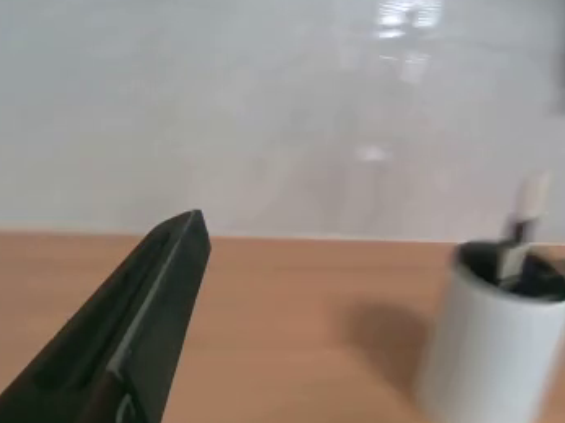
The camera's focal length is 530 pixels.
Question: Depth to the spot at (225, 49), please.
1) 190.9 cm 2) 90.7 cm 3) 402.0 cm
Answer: 2

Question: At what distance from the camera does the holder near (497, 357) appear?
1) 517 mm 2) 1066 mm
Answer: 1

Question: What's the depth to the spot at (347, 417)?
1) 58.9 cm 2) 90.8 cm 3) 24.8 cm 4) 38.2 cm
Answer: 1

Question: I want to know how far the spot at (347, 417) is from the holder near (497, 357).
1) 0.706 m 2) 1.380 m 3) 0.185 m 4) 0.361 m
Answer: 3

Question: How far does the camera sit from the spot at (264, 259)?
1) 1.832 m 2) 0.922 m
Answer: 2

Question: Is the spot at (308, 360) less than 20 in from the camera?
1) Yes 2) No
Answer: 2

